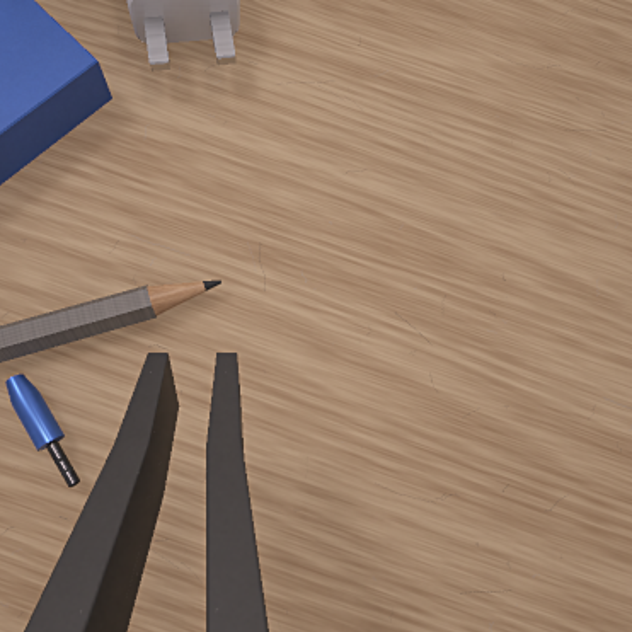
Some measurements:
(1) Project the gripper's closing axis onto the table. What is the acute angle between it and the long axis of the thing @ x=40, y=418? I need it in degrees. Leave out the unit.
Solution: 57
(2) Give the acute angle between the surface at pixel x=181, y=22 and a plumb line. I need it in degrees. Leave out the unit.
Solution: 0
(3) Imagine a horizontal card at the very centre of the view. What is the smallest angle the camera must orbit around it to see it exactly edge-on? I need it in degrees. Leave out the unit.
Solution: 74
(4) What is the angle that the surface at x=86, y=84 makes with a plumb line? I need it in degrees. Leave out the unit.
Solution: 0
